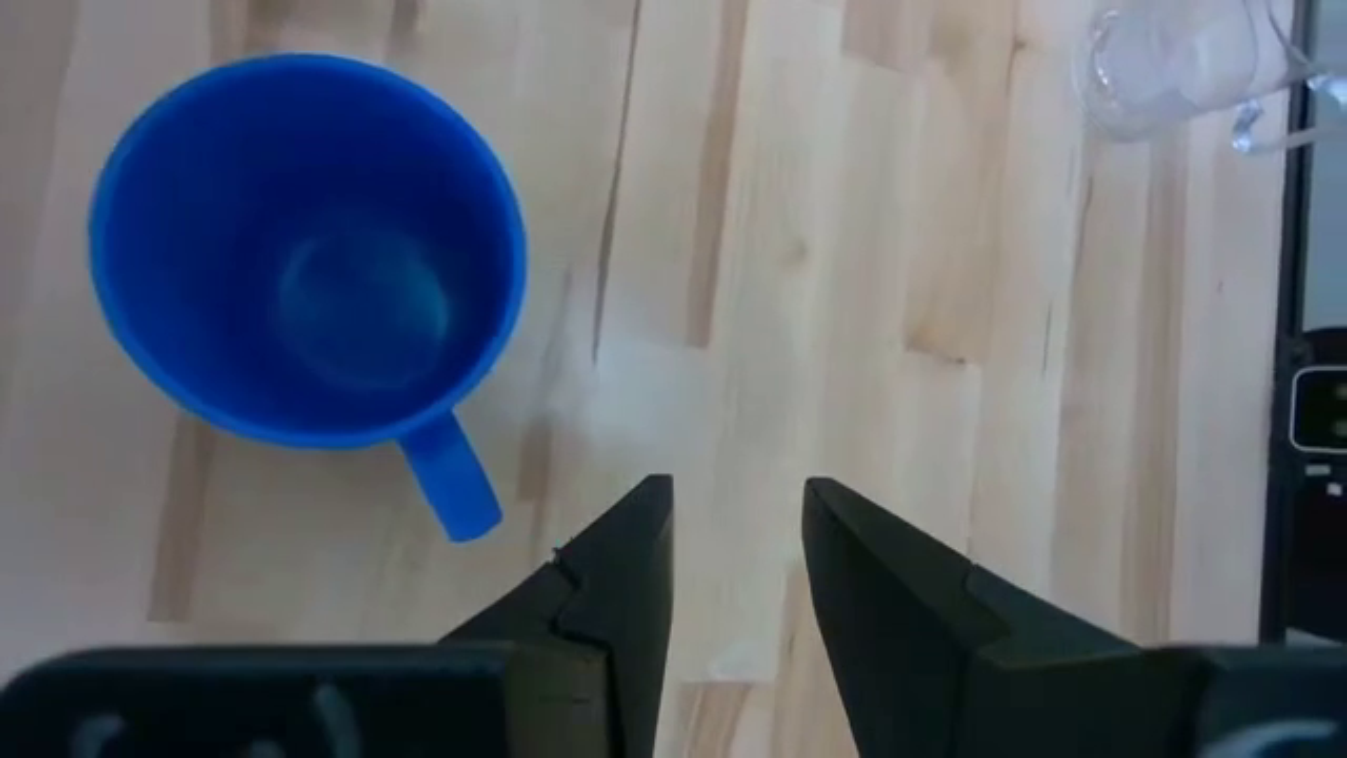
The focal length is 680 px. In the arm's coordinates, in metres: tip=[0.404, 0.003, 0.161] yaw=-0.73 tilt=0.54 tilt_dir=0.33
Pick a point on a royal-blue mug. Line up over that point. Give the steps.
Royal-blue mug: at (306, 224)
Where the gripper would land: (591, 483)
Gap right in the picture ≈ -0.096 m
Gap up in the picture ≈ 0.083 m
Picture right, in the arm's axes = (cos(yaw), sin(yaw)) = (cos(-0.73), sin(-0.73)) = (0.745, -0.667)
Picture up, in the arm's axes = (-sin(yaw), cos(yaw)) = (0.667, 0.745)
Move = gap right · picture right + gap up · picture up = -0.096 · (0.745, -0.667) + 0.083 · (0.667, 0.745) = (-0.016, 0.126) m
Target = tip + move = (0.404, 0.003) + (-0.016, 0.126) = (0.388, 0.129) m
Distance to move = √((-0.016)² + 0.126²) = 0.127 m
Lined up to begin with (within 0.02 m)? 0.127 ≥ 0.02, so no
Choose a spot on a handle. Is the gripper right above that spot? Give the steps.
Handle: at (436, 449)
Where the gripper would land: (591, 483)
Gap right in the picture ≈ -0.050 m
Gap up in the picture ≈ 0.010 m
Picture right, in the arm's axes = (cos(yaw), sin(yaw)) = (cos(-0.73), sin(-0.73)) = (0.745, -0.667)
Picture up, in the arm's axes = (-sin(yaw), cos(yaw)) = (0.667, 0.745)
Move = gap right · picture right + gap up · picture up = -0.050 · (0.745, -0.667) + 0.010 · (0.667, 0.745) = (-0.031, 0.041) m
Target = tip + move = (0.404, 0.003) + (-0.031, 0.041) = (0.373, 0.044) m
Distance to move = √((-0.031)² + 0.041²) = 0.051 m
Lined up (within 0.02 m)? 0.051 ≥ 0.02, so no
